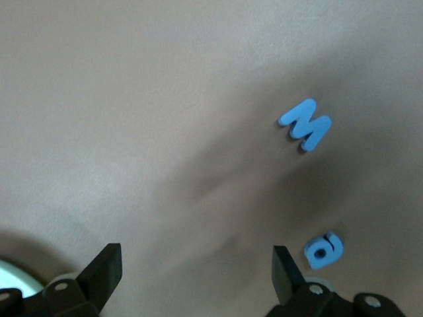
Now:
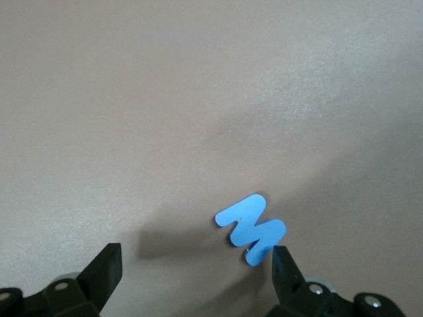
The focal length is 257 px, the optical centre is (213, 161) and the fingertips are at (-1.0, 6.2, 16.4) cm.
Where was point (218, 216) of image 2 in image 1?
[281, 119]
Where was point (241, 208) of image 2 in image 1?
[298, 110]
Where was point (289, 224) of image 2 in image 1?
[333, 118]
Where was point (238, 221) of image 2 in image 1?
[297, 120]
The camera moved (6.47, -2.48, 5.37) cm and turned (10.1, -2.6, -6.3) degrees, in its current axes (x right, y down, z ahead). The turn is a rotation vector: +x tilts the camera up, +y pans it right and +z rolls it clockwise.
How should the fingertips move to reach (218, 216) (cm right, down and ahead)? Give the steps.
Same point in image 1: (281, 119)
Lens distortion: small
Without the rotation = (281, 119) rotated by (-10.1, 2.6, 6.3) degrees = (295, 173)
Disparity in x = 295 - 218 = 77 px
Pixels from centre = 295 - 213 = 82 px
Depth = (focal length * move right - pixels from centre * move ahead) / disparity = (257 * 6.47 - 82 * 5.37) / 77 = (1662.79 - 440.34) / 77 = 1222.45 / 77 = 15.9 cm
Right of the camera = (x - centre x) * depth / focal length = (218 - 213) * 15.9 / 257 = 0.3 cm
Down from the camera = (y - centre y) * depth / focal length = (216 - 161) * 15.9 / 257 = 3.4 cm
From the fingertips = (right, down, depth) - fingertips = (0.3, 3.4, 15.9) - (-1.0, 6.2, 16.4) = (1.3, -2.8, -0.5) cm
Between the fingers? no
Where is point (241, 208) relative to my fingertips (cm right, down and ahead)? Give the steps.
Same point in image 1: (298, 110)
Lens distortion: small
Without the rotation = (298, 110) rotated by (-10.1, 2.6, 6.3) degrees = (312, 166)
Disparity in x = 312 - 241 = 71 px
Pixels from centre = 312 - 213 = 99 px
Depth = (focal length * move right - pixels from centre * move ahead) / disparity = (257 * 6.47 - 99 * 5.37) / 71 = (1662.79 - 531.63) / 71 = 1131.16 / 71 = 15.9 cm
Right of the camera = (x - centre x) * depth / focal length = (241 - 213) * 15.9 / 257 = 1.7 cm
Down from the camera = (y - centre y) * depth / focal length = (208 - 161) * 15.9 / 257 = 2.9 cm
From the fingertips = (right, down, depth) - fingertips = (1.7, 2.9, 15.9) - (-1.0, 6.2, 16.4) = (2.7, -3.3, -0.5) cm
Between the fingers? no
